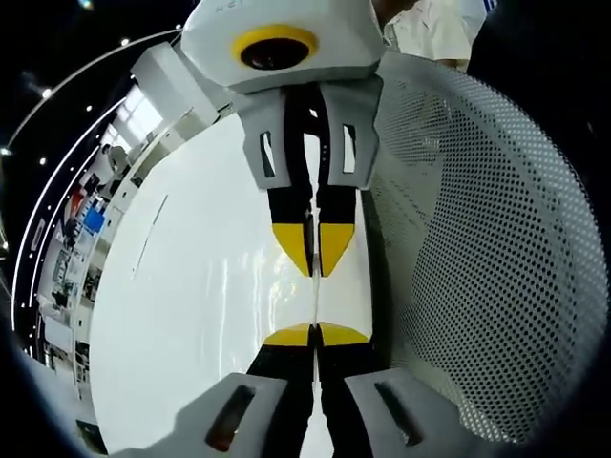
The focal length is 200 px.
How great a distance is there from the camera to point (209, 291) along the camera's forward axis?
0.264 m

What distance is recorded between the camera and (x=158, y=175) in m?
0.770

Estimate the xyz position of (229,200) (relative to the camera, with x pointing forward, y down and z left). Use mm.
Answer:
(361, -55, 154)

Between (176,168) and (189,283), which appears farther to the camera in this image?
(176,168)

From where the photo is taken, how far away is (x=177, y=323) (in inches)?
10.00

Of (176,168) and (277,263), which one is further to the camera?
(176,168)

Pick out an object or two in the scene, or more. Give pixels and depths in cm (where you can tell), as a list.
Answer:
- clear bag (315, 296)
- white table (191, 315): 25.3 cm

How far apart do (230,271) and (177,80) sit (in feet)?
14.975

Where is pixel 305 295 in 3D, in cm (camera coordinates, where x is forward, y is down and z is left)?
(21.3, 7.1, 0.6)

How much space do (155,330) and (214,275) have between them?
0.643 feet

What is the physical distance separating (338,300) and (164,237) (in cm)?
44.3

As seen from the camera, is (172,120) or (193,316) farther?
(172,120)

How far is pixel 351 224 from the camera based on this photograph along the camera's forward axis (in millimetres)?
121

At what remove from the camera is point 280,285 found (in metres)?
0.230

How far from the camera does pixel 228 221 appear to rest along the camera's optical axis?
0.329 m

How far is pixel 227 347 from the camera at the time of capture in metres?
0.207

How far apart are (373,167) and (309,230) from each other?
58 millimetres

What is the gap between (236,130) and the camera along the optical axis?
578 millimetres
